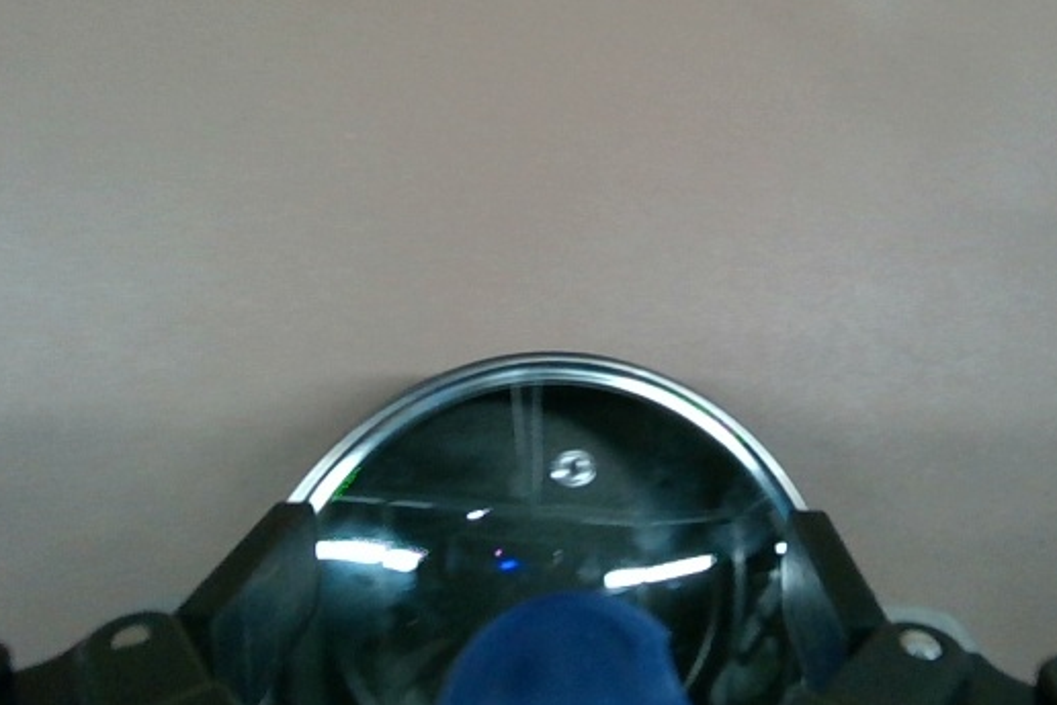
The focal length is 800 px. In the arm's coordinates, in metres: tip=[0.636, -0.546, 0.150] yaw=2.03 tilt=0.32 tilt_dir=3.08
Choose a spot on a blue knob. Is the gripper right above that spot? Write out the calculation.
Blue knob: pixel (560, 673)
Spot straight below the gripper: (526, 504)
Error right in the picture ≈ 0.004 m
Error up in the picture ≈ -0.029 m
Picture right, in the arm's axes = (cos(yaw), sin(yaw)) = (cos(2.03), sin(2.03)) = (-0.443, 0.896)
Picture up, in the arm's axes = (-sin(yaw), cos(yaw)) = (-0.896, -0.443)
Move = error right × picture right + error up × picture up = 0.004 × (-0.443, 0.896) + (-0.029) × (-0.896, -0.443) = (0.024, 0.016) m
New position = tip + move = (0.636, -0.546) + (0.024, 0.016) = (0.660, -0.530) m
Length of the move = √(0.024² + 0.016²) = 0.029 m
Lined up (within 0.02 m)? 0.029 ≥ 0.02, so no
